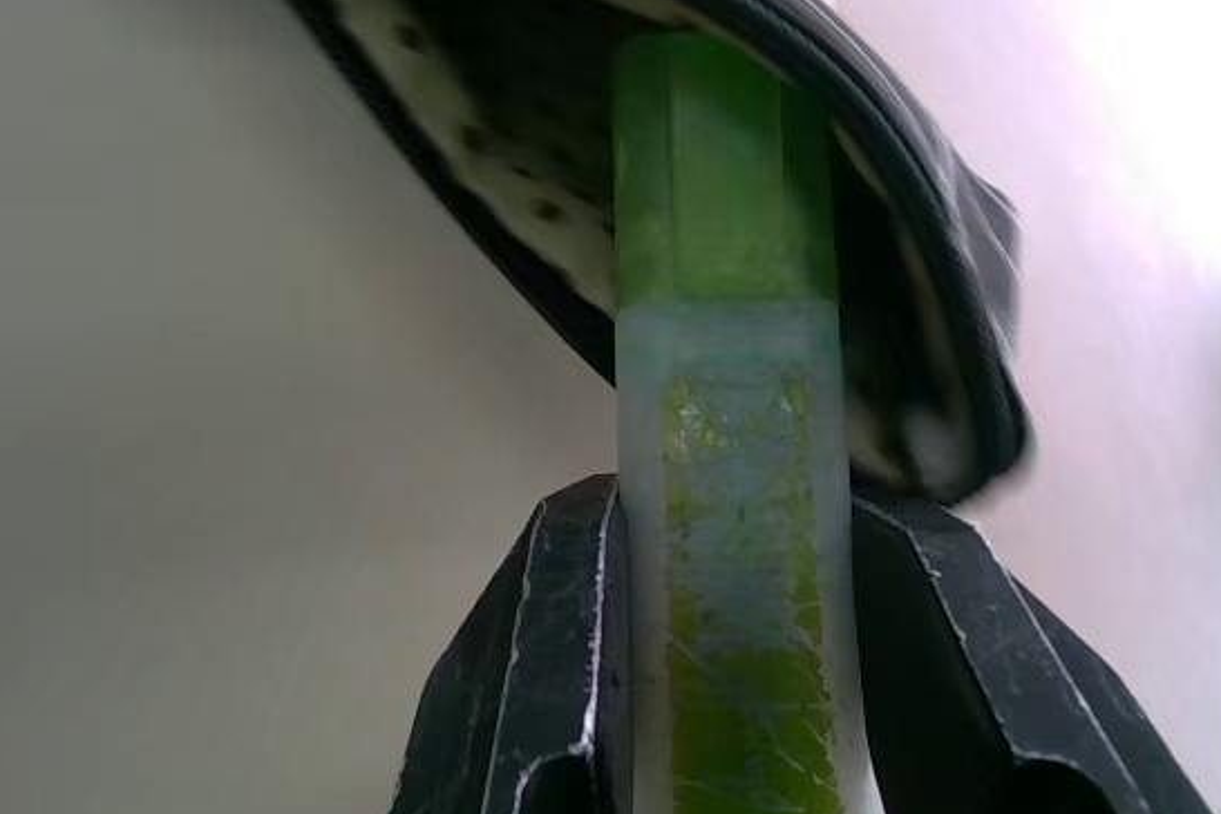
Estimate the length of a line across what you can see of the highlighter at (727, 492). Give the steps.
Real span ≈ 2.2 cm
Endpoints: (620, 497), (848, 488)
Span in pixels = sqrt((848 - 620)^2 + (497 - 488)^2) = 228 px
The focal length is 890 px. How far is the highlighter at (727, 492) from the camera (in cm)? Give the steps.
Depth = focal length * real span / span in pixels = 890 * 2.2 / 228 = 8.6 cm
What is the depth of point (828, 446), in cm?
8.6
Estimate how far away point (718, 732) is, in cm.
8.0
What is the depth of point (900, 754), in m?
0.076
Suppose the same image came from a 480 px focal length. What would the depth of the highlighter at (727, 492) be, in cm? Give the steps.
Depth = focal length * real span / span in pixels = 480 * 2.2 / 228 = 4.6 cm
